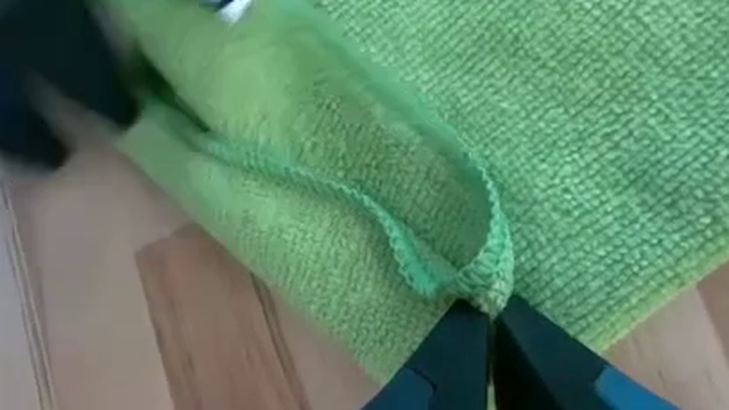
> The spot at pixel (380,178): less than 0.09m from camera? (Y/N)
N
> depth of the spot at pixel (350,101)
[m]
0.132m
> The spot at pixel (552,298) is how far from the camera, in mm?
110mm
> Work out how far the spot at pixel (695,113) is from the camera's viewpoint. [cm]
10.1cm
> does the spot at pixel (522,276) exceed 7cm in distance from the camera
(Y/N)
Y
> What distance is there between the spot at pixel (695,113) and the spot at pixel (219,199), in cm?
10.7cm
